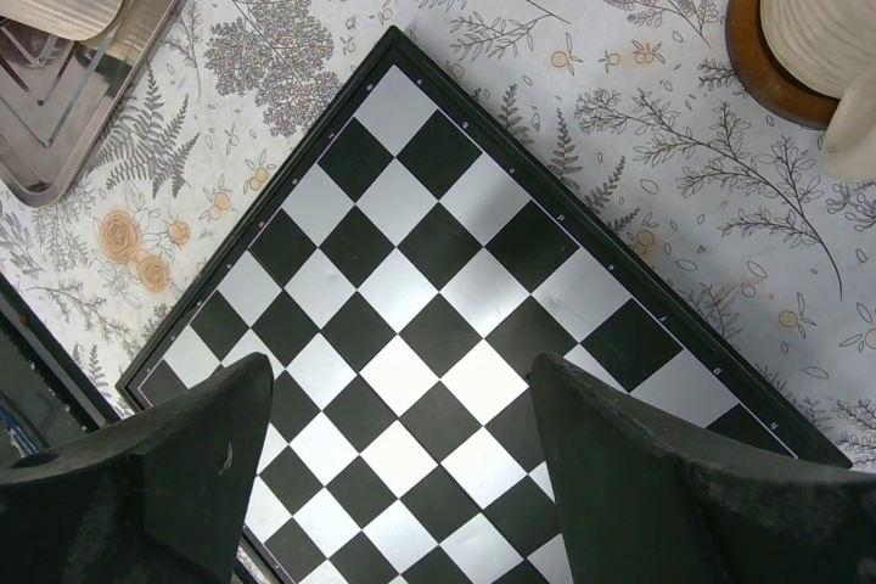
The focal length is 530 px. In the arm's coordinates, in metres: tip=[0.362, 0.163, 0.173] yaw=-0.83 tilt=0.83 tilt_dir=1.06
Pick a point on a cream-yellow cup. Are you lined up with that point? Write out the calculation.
Cream-yellow cup: pixel (844, 49)
Spot straight below the gripper: (493, 306)
Offset right in the picture ≈ 0.138 m
Offset up in the picture ≈ 0.105 m
Picture right, in the arm's axes = (cos(yaw), sin(yaw)) = (cos(-0.83), sin(-0.83)) = (0.675, -0.738)
Picture up, in the arm's axes = (-sin(yaw), cos(yaw)) = (0.738, 0.675)
Move = offset right × picture right + offset up × picture up = 0.138 × (0.675, -0.738) + 0.105 × (0.738, 0.675) = (0.171, -0.031) m
Goal = tip + move = (0.362, 0.163) + (0.171, -0.031) = (0.533, 0.132) m
Distance to move = √(0.171² + (-0.031)²) = 0.174 m
Lined up (within 0.02 m)? 0.174 ≥ 0.02, so no
